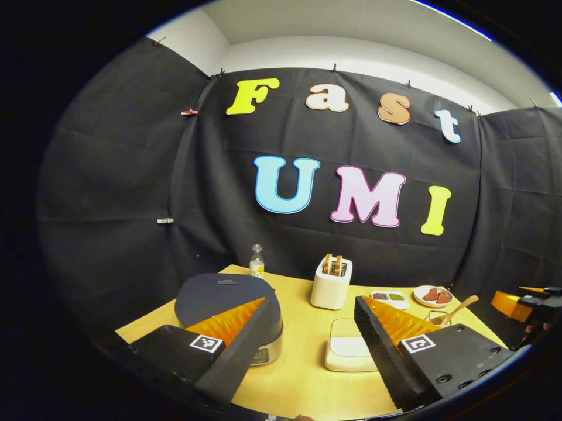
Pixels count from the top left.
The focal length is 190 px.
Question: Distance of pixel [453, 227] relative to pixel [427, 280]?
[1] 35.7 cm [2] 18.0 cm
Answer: [1] 35.7 cm

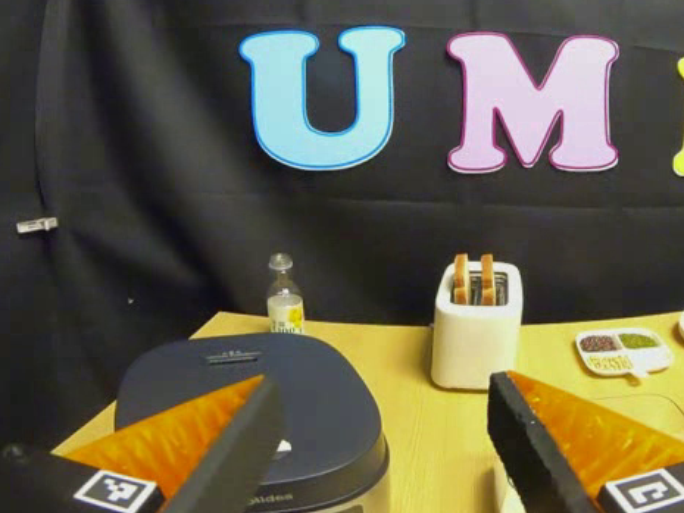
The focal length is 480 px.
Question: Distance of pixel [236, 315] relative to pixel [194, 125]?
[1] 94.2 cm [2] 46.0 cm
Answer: [2] 46.0 cm

